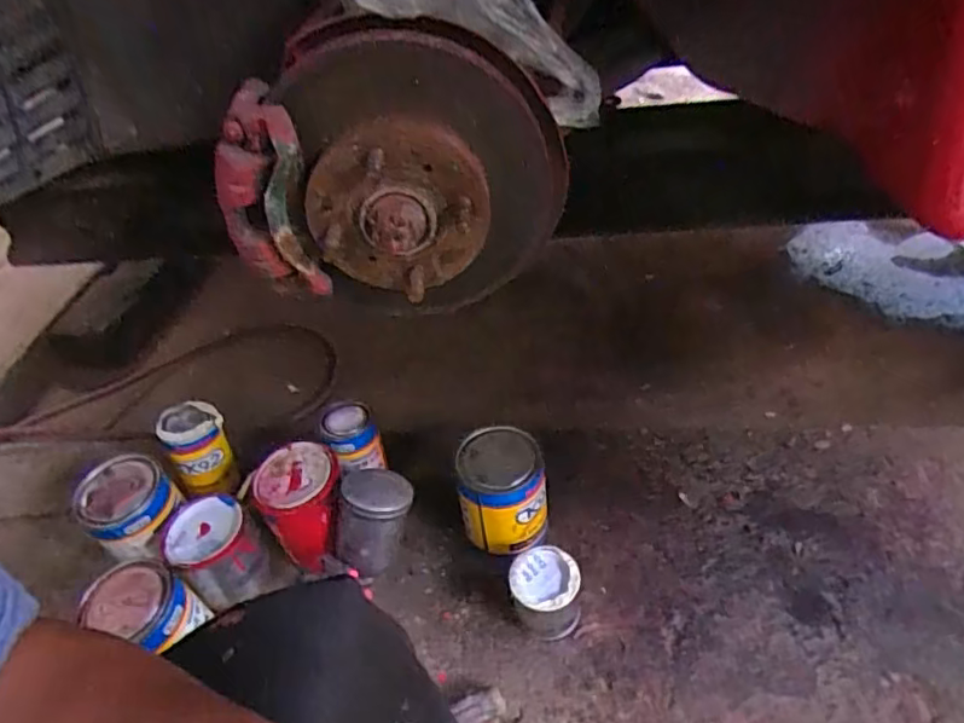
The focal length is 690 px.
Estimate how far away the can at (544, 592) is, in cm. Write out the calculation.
Edges: (544, 545), (544, 639)
Real size ≈ 10.5 cm
Apparent size = 639 - 545 = 94 px
Distance = focal length · real size / apparent size = 690 · 10.5 / 94 = 77.1 cm
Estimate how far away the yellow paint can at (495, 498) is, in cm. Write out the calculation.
Edges: (500, 425), (500, 555)
Real size ≈ 15.8 cm
Apparent size = 555 - 425 = 130 px
Distance = focal length · real size / apparent size = 690 · 15.8 / 130 = 83.9 cm
